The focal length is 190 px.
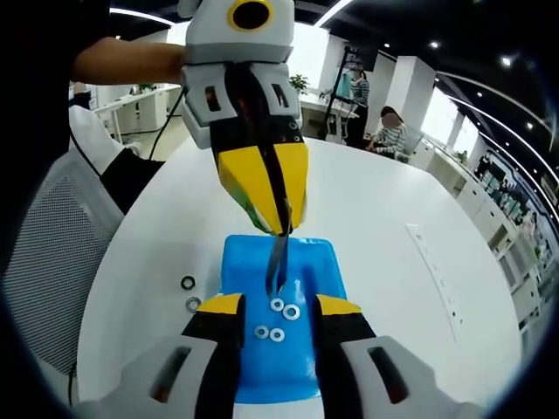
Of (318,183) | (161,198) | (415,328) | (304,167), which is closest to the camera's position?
(304,167)

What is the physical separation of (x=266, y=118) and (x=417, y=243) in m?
0.396

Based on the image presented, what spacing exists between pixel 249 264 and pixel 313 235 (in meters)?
0.118

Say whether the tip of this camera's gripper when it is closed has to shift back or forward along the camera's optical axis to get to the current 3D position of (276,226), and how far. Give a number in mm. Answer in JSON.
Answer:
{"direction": "back", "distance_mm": 35}

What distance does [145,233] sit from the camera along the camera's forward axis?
0.227 m

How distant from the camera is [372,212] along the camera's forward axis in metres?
0.369

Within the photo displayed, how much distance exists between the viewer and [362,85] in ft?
4.527

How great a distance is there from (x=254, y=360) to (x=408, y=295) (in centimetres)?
24.5

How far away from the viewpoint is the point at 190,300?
17.7 centimetres

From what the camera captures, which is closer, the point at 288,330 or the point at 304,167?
the point at 304,167

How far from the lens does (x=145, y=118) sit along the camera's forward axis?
7.330ft

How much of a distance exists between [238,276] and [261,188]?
160 mm

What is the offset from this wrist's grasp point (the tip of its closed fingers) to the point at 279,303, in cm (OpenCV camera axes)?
(-0.6, 4.2, 7.0)

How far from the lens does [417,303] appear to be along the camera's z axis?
0.211m

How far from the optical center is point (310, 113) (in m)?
2.442

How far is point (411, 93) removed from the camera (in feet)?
8.494

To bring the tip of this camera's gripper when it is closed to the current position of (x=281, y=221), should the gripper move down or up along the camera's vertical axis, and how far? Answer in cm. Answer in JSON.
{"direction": "up", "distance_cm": 5.8}

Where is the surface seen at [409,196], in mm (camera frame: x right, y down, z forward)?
(400, -51, 475)

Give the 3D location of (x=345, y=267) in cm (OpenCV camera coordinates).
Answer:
(9.5, 8.0, 25.2)

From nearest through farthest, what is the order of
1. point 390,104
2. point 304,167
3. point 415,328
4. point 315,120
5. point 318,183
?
1. point 304,167
2. point 415,328
3. point 318,183
4. point 315,120
5. point 390,104

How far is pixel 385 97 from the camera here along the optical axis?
3.147 meters

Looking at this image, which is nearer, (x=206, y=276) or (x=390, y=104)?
(x=206, y=276)

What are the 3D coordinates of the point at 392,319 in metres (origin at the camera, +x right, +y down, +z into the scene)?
(0.156, 0.149, 0.191)

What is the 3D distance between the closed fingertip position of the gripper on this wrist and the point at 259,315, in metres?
0.080

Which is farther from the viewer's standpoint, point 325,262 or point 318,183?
point 318,183

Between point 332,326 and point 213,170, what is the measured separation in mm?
383

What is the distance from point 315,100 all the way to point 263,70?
2.356 m
